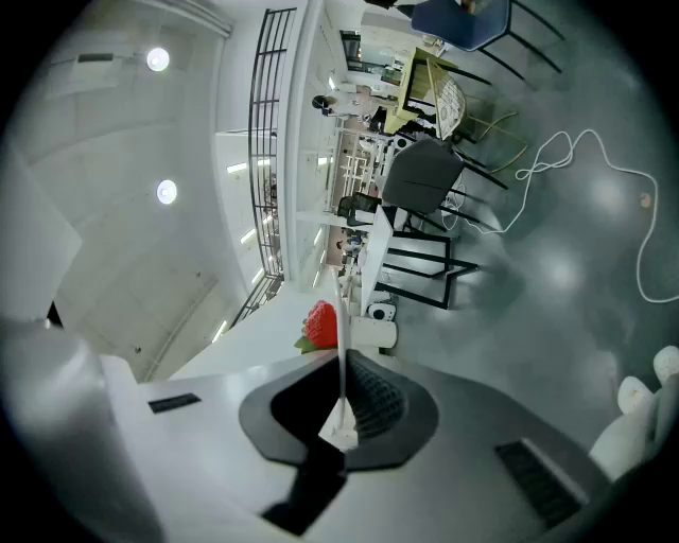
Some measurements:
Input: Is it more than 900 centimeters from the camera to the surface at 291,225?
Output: No
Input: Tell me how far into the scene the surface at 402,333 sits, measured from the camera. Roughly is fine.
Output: 203 centimeters
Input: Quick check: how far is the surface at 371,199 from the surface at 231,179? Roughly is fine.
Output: 610 centimeters
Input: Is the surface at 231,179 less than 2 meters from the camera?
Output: No
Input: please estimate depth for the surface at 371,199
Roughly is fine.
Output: 204 centimeters
